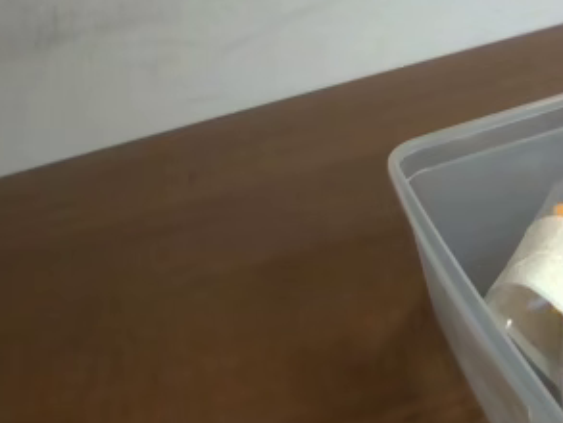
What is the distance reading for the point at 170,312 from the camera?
1.296 ft

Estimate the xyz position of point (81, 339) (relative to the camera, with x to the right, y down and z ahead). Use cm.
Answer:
(-12.5, 7.9, 39.5)

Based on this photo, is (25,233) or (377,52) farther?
(377,52)

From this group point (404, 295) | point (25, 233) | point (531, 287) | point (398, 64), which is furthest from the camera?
point (398, 64)

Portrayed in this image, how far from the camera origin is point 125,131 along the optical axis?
2.057ft

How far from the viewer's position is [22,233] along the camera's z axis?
0.524m

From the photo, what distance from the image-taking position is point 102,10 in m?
0.562

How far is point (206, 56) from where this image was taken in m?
0.595

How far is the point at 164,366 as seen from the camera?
1.176 feet

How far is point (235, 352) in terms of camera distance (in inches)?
13.91

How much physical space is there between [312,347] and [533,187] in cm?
14.2

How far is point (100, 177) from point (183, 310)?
9.18 inches

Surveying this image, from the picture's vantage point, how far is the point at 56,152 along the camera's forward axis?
630mm

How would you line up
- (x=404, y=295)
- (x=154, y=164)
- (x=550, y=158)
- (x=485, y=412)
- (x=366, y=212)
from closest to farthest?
(x=485, y=412), (x=550, y=158), (x=404, y=295), (x=366, y=212), (x=154, y=164)

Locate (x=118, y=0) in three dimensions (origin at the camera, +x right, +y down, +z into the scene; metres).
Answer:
(-0.150, -0.193, 0.559)

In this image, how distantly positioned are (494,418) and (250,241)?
0.690 feet

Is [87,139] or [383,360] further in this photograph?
[87,139]

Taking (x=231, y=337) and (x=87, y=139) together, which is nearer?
(x=231, y=337)

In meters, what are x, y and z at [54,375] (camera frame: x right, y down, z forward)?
(-0.133, 0.096, 0.373)

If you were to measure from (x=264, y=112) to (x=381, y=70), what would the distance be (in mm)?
126

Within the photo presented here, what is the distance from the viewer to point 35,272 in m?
0.471

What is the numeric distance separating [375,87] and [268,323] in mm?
313

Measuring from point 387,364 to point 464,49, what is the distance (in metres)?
0.407
